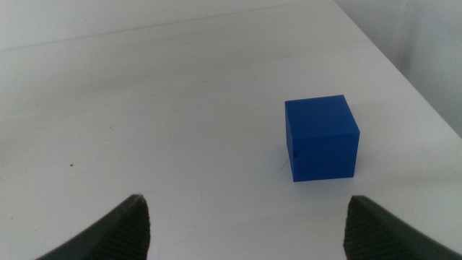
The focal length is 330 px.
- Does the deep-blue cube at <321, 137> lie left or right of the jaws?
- Right.
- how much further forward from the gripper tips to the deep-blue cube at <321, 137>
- ~13.0 cm.
